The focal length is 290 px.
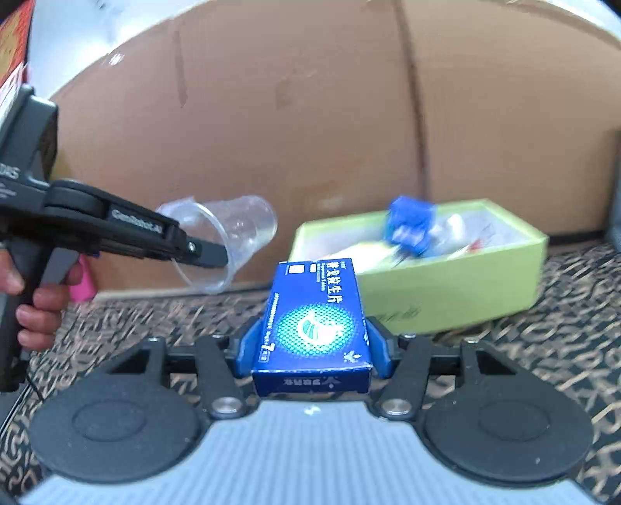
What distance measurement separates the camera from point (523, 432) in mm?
38

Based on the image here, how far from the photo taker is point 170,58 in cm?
32.3

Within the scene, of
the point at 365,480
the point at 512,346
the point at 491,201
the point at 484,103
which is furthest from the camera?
the point at 491,201

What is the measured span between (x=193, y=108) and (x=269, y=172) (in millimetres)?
153

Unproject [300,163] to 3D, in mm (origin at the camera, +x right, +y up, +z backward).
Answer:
(-15, 127, -382)

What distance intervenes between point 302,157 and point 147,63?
0.304 meters

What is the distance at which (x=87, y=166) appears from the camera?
1.310 feet

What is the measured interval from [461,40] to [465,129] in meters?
0.133

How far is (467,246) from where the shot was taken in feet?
1.170

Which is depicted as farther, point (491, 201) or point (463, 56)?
point (491, 201)

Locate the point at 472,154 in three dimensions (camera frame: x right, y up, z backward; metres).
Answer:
(0.225, 0.143, -0.344)

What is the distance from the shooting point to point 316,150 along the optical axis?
1.223 ft

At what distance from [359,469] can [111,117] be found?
54.7cm

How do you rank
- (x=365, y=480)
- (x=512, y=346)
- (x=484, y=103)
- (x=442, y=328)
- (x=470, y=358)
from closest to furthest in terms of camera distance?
(x=365, y=480)
(x=470, y=358)
(x=512, y=346)
(x=442, y=328)
(x=484, y=103)

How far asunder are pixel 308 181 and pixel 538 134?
1.205 feet

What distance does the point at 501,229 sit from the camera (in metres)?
0.301

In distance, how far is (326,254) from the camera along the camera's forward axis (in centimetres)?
40.5

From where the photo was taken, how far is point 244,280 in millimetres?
459

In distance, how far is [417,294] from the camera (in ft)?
0.820

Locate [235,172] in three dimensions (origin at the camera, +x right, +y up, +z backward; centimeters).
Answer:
(-11.0, 11.9, -39.1)

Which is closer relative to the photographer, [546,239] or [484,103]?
[484,103]

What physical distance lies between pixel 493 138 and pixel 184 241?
1.332 ft
